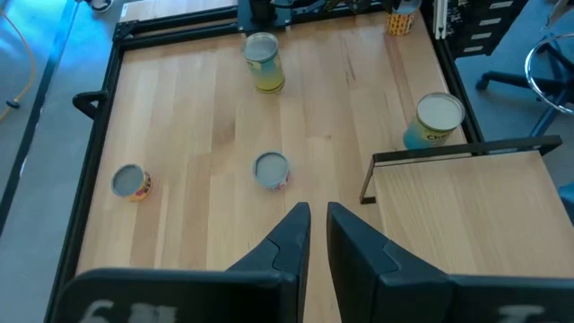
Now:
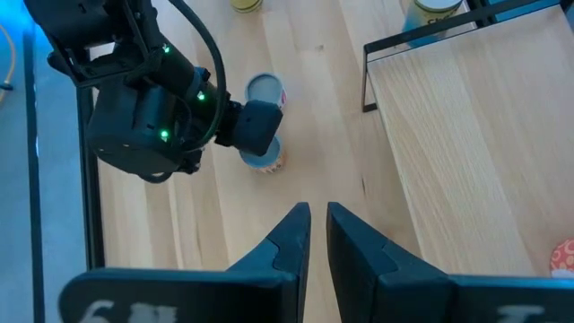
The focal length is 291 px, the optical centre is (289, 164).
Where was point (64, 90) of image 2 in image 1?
[69, 117]
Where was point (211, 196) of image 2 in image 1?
[198, 261]
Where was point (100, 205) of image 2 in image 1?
[79, 249]
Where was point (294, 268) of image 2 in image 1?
on the gripper
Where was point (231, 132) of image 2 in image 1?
moved
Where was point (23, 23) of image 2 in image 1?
[52, 53]
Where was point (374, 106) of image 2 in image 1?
[372, 200]
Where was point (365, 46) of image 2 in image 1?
[374, 155]
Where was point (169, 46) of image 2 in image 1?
moved
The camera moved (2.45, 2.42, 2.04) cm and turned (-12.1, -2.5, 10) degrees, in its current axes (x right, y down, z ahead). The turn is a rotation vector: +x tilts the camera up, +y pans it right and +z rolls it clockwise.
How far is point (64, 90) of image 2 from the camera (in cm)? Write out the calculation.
Same point in image 1: (69, 117)
Lens distortion: small
With the camera's turn undone = (69, 117) rotated by (12.1, 2.5, -10) degrees = (69, 93)
Parallax in x = 69 - 64 = 5 px, too small to triangulate
Depth by eye: about 180.0 cm
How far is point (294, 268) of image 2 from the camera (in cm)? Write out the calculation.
Same point in image 1: it moves with the camera, so can't triangulate
Depth by eye: about 5.9 cm
